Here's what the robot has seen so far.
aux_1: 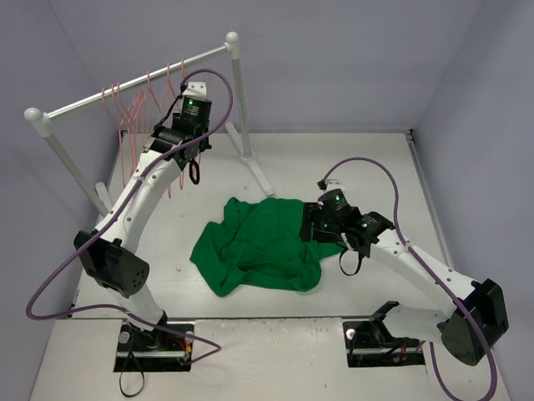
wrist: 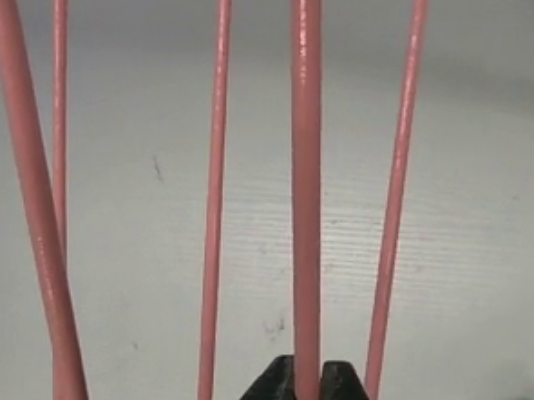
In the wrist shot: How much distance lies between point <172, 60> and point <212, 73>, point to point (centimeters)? 3.0 cm
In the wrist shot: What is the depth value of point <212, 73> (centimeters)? 49.7 cm
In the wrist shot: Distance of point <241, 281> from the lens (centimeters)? 45.5 cm
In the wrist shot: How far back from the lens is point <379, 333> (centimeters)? 42.2 cm
